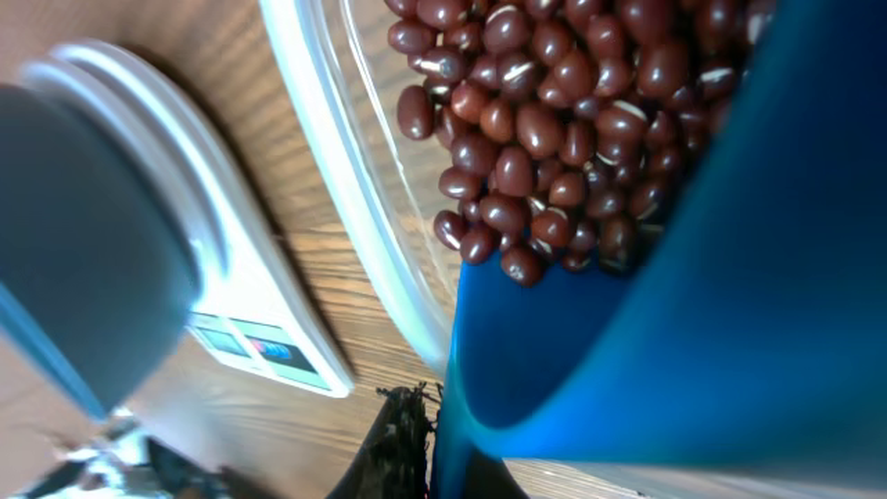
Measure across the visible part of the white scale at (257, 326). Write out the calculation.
Real size ≈ 21.7 cm
Edge pixels: (75, 43), (312, 391)
Apparent size = √((312 − 75)² + (391 − 43)²) = 421 px
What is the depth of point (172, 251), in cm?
19.8
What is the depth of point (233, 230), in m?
0.215
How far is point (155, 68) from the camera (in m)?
0.219
